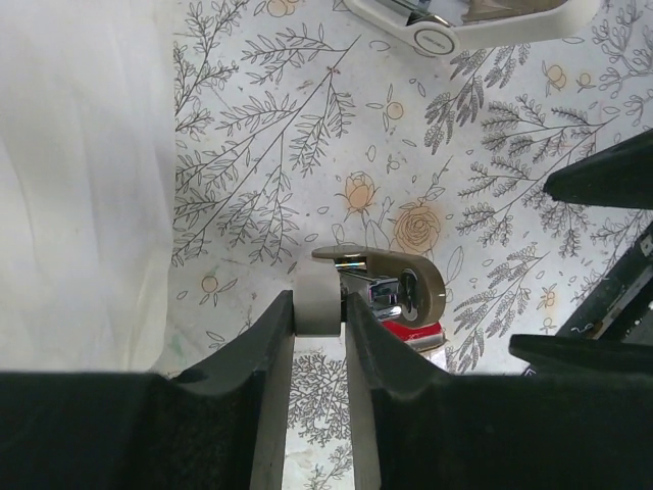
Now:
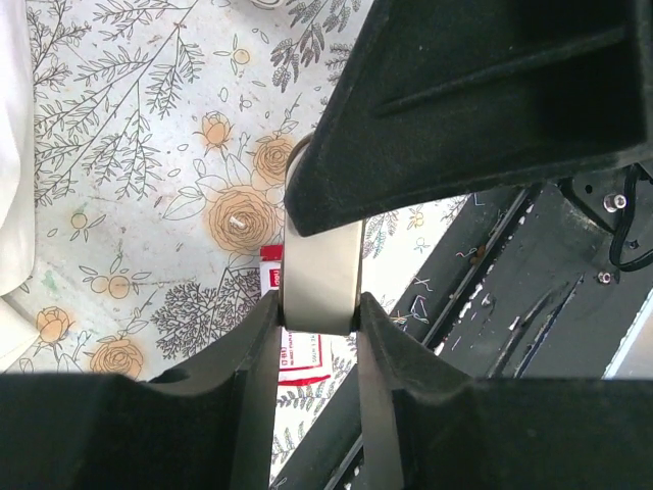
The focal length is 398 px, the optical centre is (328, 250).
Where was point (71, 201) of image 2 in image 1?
[203, 263]
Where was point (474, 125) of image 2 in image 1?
moved
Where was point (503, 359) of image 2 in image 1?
hidden
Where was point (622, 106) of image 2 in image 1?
moved
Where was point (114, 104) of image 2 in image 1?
[256, 158]
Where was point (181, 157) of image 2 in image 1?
[319, 221]
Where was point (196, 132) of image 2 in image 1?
[338, 193]
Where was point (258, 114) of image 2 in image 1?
[405, 178]
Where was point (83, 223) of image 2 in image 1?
[213, 286]
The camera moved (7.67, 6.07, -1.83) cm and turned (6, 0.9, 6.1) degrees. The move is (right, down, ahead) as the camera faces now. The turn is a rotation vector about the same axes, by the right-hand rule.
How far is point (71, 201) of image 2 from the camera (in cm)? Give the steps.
Same point in image 1: (203, 263)
Lens distortion: small
Without the rotation = (203, 263) rotated by (-6, -0.9, -6.1) degrees = (199, 319)
Parallax in x = 199 - 71 = 128 px
Pixels from centre = 199 - 328 = -129 px
Depth = (focal length * move right - pixels from centre * move ahead) / parallax = (398 * 7.67 - (-129) * (-1.83)) / 128 = (3052.66 - 236.07) / 128 = 2816.59 / 128 = 22.0 cm
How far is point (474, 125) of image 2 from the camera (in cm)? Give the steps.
Same point in image 1: it moved, so can't triangulate
Depth: about 9.4 cm
